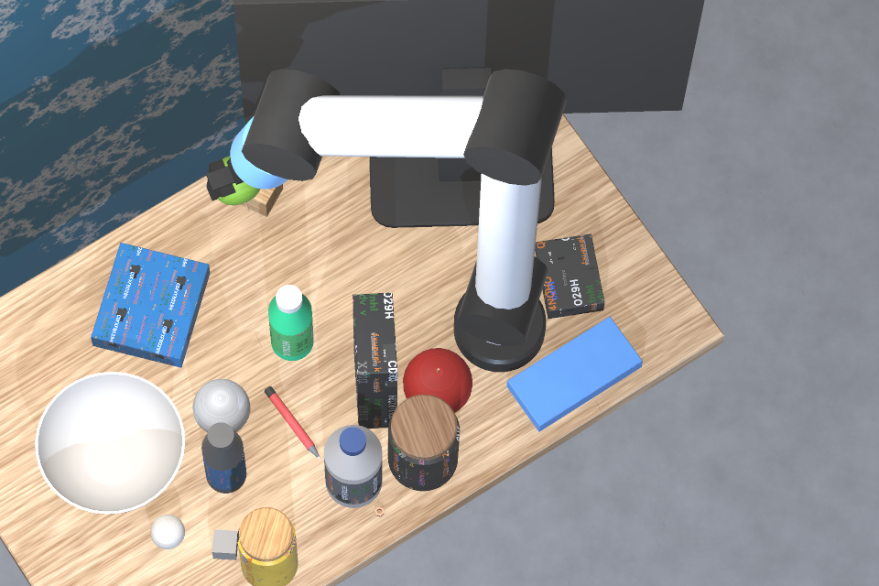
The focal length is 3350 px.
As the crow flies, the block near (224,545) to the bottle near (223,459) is 0.4ft.
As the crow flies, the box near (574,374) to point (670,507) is 3.1ft.
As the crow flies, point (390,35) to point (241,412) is 1.6ft.
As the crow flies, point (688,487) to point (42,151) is 3.6ft.
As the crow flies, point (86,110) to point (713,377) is 3.5ft.
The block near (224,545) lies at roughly 12.6ft from the camera.
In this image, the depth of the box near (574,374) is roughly 12.8ft.
